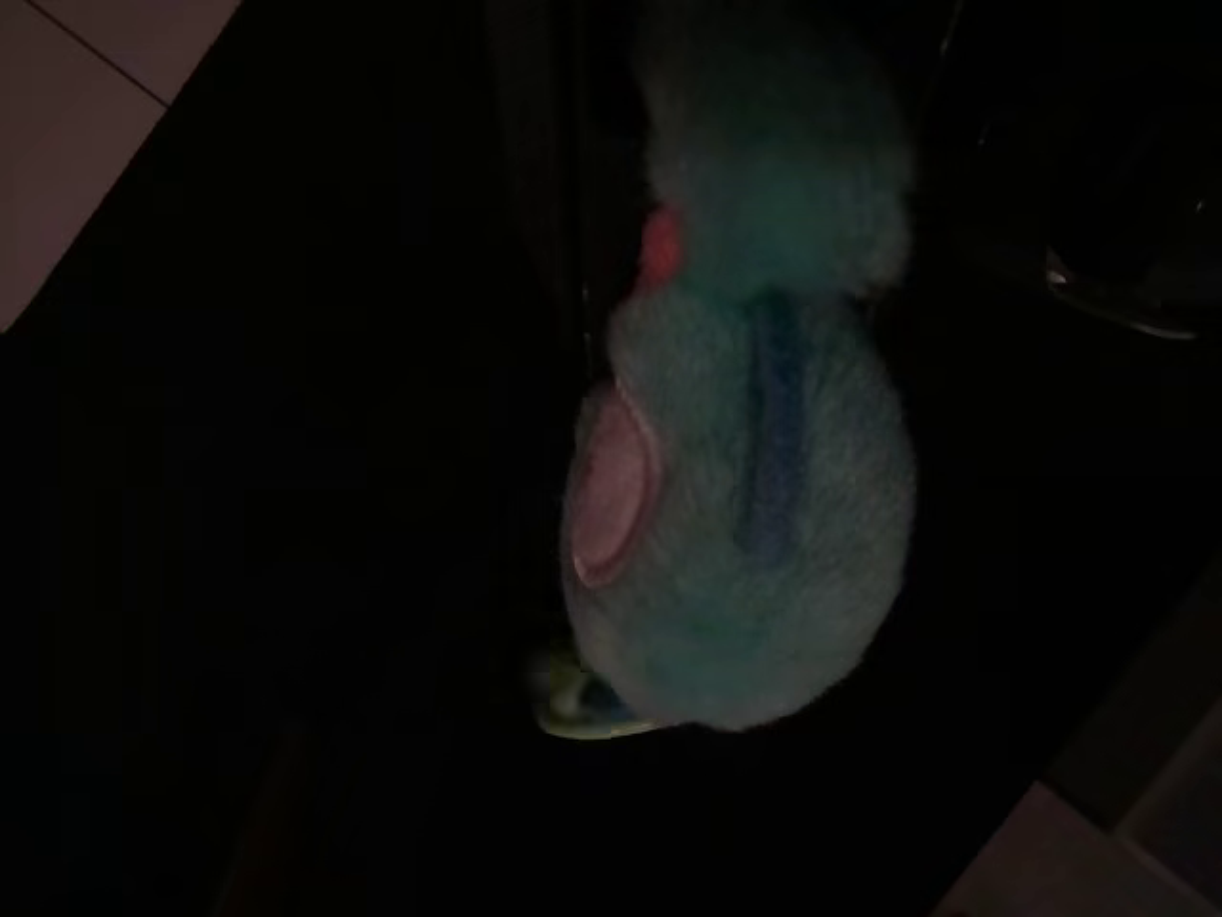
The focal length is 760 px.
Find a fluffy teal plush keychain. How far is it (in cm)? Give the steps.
Position in the image: (739, 501)
Edges: (609, 358), (898, 403)
Size in pixels = √((898 − 609)² + (403 − 358)²) = 292 px
True size ≈ 2.8 cm
Distance from the camera = focal length × true size ÷ size in pixels = 760 × 2.8 ÷ 292 = 7.3 cm
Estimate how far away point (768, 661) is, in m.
0.07
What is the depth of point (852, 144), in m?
0.07
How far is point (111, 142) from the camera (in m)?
0.64
